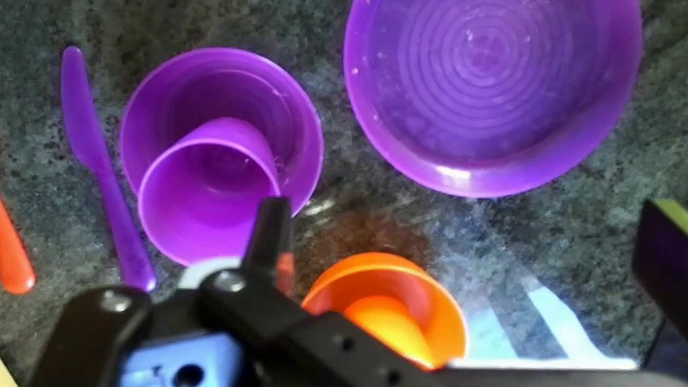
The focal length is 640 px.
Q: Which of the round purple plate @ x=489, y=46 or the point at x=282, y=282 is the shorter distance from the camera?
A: point at x=282, y=282
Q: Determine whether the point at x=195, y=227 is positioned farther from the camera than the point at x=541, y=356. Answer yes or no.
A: no
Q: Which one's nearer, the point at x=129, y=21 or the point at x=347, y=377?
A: point at x=347, y=377
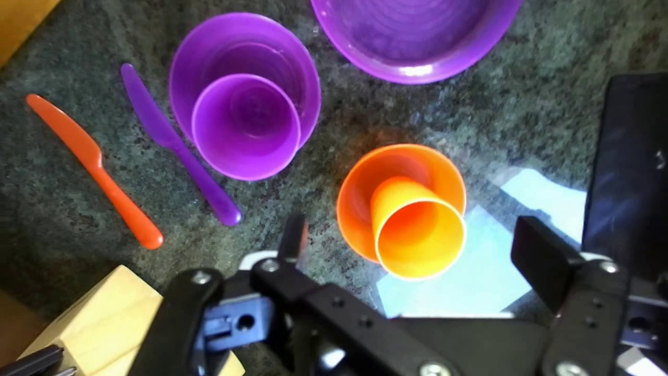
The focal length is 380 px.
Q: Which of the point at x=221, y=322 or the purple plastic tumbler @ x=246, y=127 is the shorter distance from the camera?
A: point at x=221, y=322
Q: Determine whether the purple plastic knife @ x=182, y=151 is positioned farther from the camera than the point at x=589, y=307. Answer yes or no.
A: yes
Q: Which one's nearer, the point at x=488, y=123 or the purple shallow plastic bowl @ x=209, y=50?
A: purple shallow plastic bowl @ x=209, y=50
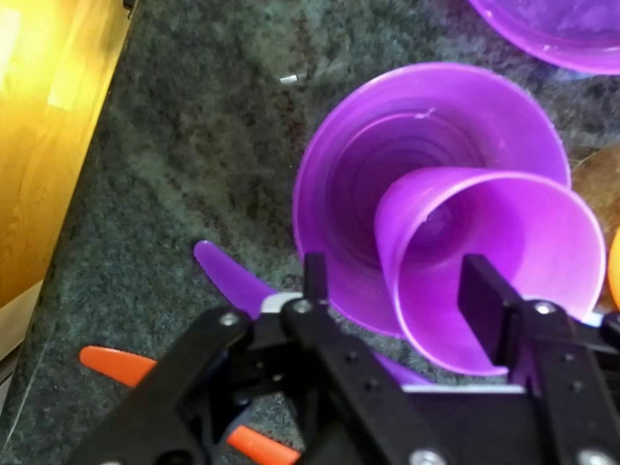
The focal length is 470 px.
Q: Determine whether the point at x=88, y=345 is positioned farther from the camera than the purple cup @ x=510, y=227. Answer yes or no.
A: yes
